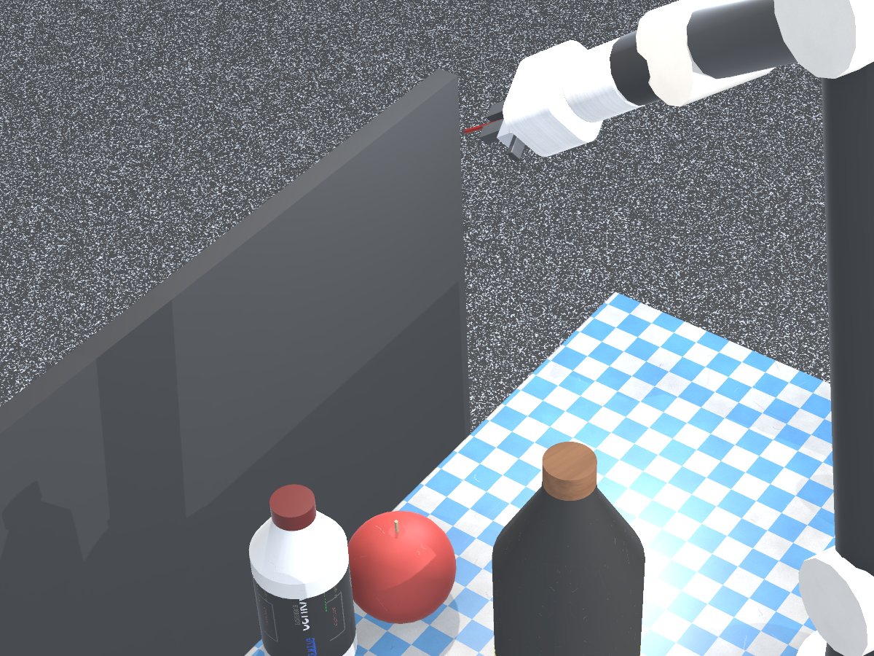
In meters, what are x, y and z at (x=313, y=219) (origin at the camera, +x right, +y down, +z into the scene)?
(-0.099, -0.087, 1.501)

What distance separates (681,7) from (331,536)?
1.411 feet

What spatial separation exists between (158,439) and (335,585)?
0.252 meters

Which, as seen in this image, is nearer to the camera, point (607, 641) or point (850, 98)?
point (850, 98)

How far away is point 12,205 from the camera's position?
3.235 meters

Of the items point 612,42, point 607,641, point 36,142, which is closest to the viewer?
point 607,641

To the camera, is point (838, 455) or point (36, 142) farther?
point (36, 142)

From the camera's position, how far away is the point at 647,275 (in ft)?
9.933

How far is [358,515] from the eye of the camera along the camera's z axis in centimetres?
175.2

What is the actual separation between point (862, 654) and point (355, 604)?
0.376 metres

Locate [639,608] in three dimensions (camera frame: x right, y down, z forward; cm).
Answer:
(11.7, 16.2, 107.7)

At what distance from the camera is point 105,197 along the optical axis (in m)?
3.243

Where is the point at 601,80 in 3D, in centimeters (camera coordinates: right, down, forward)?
(11.8, -17.8, 134.3)

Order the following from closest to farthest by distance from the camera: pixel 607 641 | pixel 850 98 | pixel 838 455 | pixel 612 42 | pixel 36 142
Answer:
pixel 850 98 < pixel 607 641 < pixel 838 455 < pixel 612 42 < pixel 36 142

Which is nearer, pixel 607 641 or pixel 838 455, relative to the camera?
pixel 607 641

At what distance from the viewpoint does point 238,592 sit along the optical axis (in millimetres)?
1626

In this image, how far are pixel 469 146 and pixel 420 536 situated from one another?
206.4 cm

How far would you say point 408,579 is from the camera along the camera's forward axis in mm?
1293

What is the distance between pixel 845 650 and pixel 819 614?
0.094 feet

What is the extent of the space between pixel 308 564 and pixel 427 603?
0.111m

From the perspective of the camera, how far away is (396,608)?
1.302 m

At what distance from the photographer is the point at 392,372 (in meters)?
1.700

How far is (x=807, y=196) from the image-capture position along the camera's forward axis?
3170mm
